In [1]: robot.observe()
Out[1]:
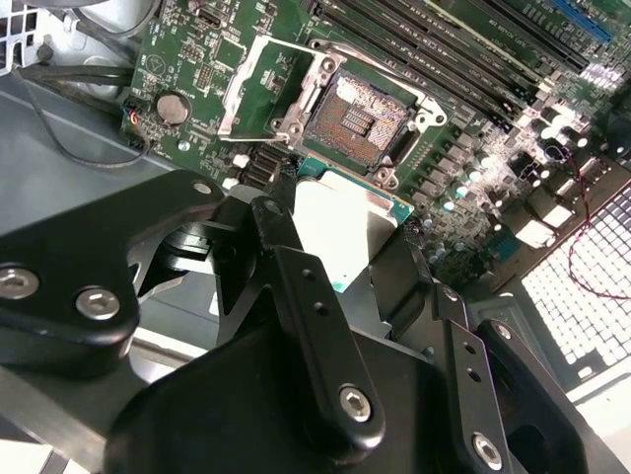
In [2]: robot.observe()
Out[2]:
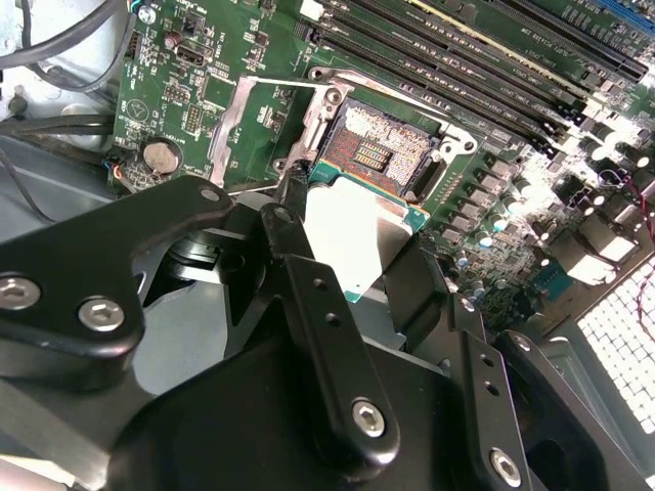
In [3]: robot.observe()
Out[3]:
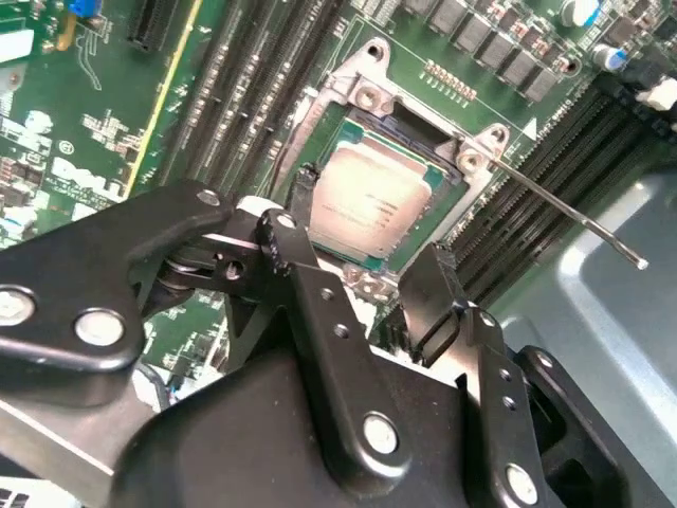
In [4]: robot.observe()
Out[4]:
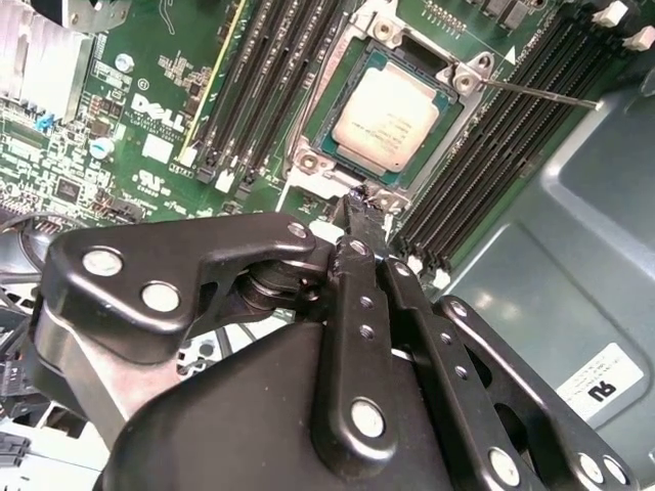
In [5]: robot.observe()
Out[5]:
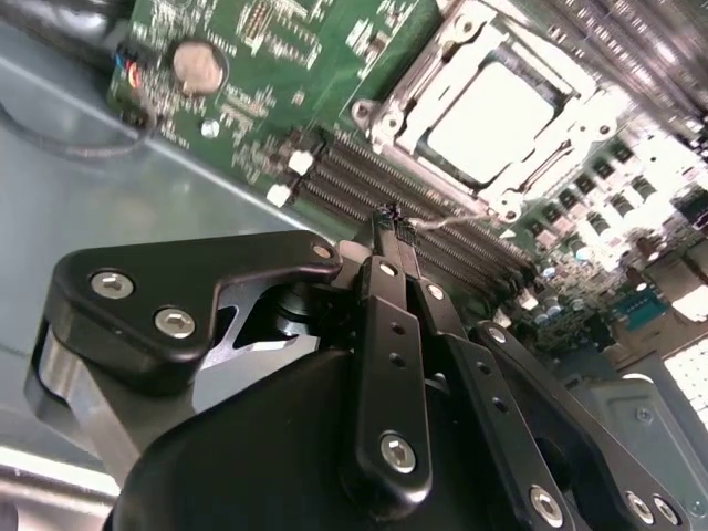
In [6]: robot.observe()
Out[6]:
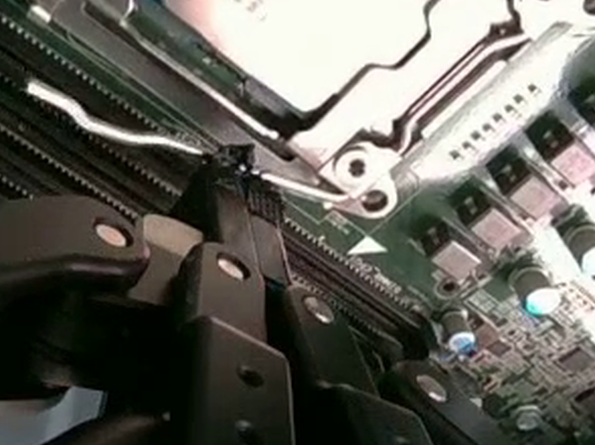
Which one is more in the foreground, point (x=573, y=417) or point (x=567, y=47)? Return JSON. {"estimate": "point (x=567, y=47)"}
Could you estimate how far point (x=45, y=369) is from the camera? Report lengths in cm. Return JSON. {"estimate_cm": 10.4}
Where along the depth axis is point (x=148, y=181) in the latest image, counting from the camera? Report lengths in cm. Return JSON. {"estimate_cm": 16.8}
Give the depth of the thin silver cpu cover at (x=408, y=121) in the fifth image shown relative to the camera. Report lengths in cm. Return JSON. {"estimate_cm": 18.8}
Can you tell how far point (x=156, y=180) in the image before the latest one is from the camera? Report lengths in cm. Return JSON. {"estimate_cm": 21.1}
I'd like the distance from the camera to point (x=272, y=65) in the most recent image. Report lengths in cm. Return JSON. {"estimate_cm": 15.0}
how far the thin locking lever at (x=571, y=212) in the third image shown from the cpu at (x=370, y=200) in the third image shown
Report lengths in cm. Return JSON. {"estimate_cm": 7.0}
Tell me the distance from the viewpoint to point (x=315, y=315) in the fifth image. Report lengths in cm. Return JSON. {"estimate_cm": 11.1}
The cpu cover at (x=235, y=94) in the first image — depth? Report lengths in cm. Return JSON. {"estimate_cm": 20.2}
